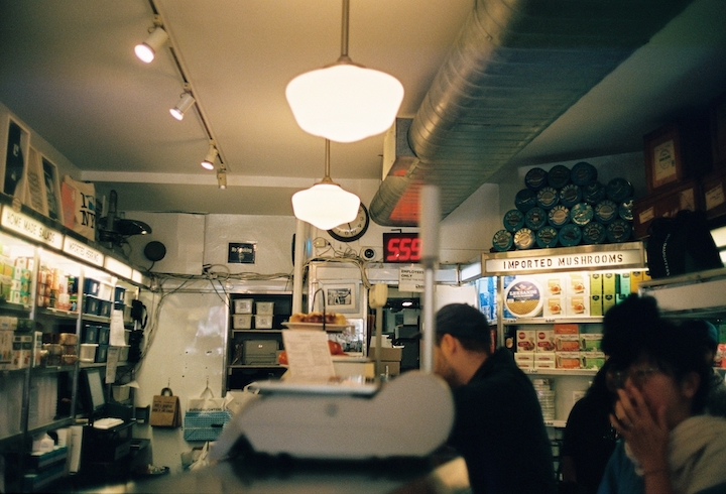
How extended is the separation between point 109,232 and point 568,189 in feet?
15.9

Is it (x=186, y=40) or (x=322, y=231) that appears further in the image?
(x=322, y=231)

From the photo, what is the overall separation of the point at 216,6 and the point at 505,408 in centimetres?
283

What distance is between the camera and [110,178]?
6.66 meters

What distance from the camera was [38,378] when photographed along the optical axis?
4812 mm

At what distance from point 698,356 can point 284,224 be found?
6516mm

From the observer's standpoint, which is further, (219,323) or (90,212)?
(219,323)

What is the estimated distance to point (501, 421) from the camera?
82.0 inches

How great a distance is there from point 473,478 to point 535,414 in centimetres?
33

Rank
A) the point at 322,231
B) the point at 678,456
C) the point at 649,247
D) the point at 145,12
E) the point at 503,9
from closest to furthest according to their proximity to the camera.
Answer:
1. the point at 678,456
2. the point at 503,9
3. the point at 145,12
4. the point at 649,247
5. the point at 322,231

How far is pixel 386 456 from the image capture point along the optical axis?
129 centimetres

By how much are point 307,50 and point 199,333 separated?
466 cm

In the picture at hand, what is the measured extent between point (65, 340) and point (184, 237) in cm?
274

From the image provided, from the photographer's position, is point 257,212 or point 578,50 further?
point 257,212

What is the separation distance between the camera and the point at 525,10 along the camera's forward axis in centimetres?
243

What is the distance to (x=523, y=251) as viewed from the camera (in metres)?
5.54

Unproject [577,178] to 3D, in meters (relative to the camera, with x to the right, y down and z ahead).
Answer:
(1.98, -0.63, 5.41)

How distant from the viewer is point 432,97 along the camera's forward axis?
369 centimetres

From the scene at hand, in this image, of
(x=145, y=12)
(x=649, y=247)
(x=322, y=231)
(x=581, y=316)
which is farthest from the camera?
(x=322, y=231)

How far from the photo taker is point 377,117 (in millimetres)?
2520

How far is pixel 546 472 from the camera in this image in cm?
215

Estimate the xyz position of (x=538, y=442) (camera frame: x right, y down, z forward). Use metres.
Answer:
(0.65, 0.72, 2.15)

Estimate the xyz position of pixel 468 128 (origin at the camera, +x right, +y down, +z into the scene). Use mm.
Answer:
(691, -777, 3832)
